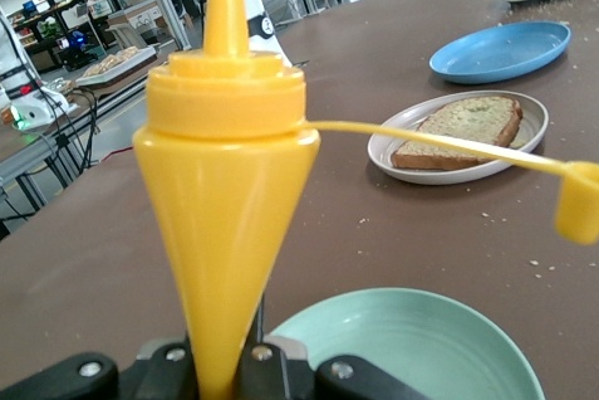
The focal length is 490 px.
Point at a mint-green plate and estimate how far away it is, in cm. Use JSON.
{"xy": [426, 367], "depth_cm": 32.3}
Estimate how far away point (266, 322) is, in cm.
42.4
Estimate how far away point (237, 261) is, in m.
0.11
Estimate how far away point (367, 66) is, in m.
0.96
